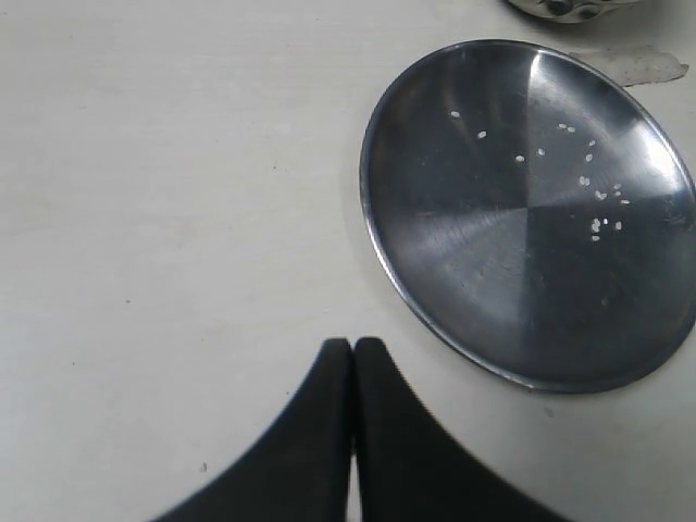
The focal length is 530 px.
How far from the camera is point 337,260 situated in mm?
265

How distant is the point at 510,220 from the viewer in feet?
0.975

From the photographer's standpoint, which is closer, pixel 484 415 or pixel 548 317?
pixel 484 415

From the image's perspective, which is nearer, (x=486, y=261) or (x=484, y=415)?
(x=484, y=415)

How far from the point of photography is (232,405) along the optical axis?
228mm

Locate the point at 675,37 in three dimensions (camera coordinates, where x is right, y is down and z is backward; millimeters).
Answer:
(241, -146, -395)

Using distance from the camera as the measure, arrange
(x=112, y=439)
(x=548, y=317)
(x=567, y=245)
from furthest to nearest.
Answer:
(x=567, y=245) → (x=548, y=317) → (x=112, y=439)

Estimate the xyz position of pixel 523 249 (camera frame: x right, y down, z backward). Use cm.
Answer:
(9.6, 0.7, -29.2)

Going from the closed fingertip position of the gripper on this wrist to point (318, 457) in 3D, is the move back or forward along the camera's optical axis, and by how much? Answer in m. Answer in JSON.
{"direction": "back", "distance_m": 0.048}

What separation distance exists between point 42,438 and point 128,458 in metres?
0.033

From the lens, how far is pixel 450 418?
0.249 m

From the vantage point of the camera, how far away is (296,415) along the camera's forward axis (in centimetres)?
8.4

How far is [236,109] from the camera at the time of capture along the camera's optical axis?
0.282 m

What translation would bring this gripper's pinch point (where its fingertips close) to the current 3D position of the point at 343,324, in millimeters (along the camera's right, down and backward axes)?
(-3, 10, -133)

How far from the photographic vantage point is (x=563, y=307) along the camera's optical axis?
0.927 ft

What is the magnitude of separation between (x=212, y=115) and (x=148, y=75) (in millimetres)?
38

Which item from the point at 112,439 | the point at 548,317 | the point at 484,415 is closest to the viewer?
the point at 112,439

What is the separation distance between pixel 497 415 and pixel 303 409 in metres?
0.195

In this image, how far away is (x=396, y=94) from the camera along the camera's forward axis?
29.7 centimetres

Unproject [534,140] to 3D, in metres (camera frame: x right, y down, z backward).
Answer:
(0.113, -0.058, -0.322)

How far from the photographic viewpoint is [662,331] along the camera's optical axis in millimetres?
283

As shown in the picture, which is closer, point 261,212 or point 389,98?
point 261,212

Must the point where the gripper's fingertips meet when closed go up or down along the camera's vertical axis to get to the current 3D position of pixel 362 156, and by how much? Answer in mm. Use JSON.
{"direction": "up", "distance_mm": 74}

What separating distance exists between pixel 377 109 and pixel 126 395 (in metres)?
0.185

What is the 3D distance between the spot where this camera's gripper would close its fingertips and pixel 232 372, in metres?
0.127

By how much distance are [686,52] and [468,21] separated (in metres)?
0.174

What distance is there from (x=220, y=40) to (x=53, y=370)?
18.5 centimetres
